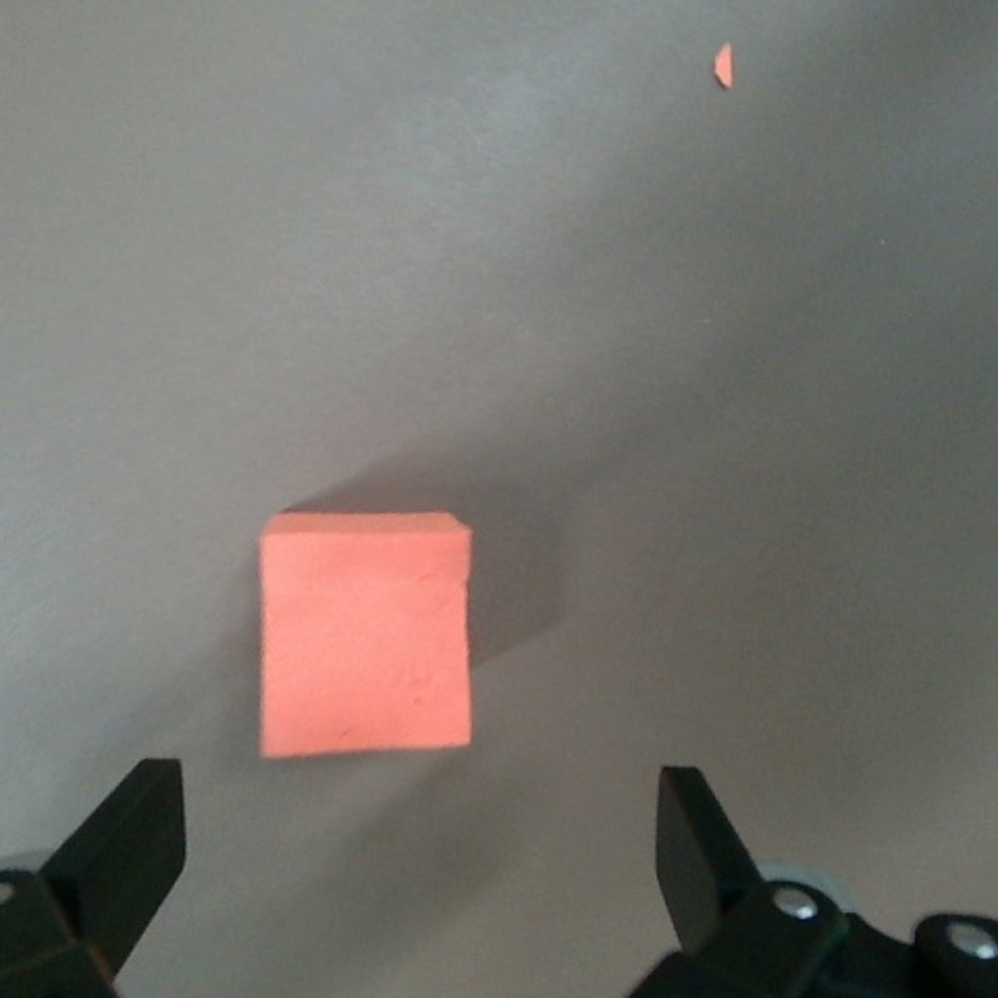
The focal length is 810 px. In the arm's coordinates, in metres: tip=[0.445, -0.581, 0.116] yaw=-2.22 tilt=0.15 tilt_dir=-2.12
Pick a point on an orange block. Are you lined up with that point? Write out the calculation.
Orange block: pixel (366, 655)
Where the gripper would land: (403, 717)
Gap right in the image ≈ -0.010 m
Gap up in the image ≈ 0.018 m
Image right, in the arm's axes = (cos(yaw), sin(yaw)) = (cos(-2.22), sin(-2.22)) = (-0.605, -0.797)
Image up, in the arm's axes = (-sin(yaw), cos(yaw)) = (0.797, -0.605)
Move = gap right × image right + gap up × image up = -0.010 × (-0.605, -0.797) + 0.018 × (0.797, -0.605) = (0.020, -0.003) m
Goal = tip + move = (0.445, -0.581) + (0.020, -0.003) = (0.465, -0.584) m
Distance to move = √(0.020² + (-0.003)²) = 0.02022 m
Lined up (within 0.02 m)? 0.02022 ≥ 0.02, so no
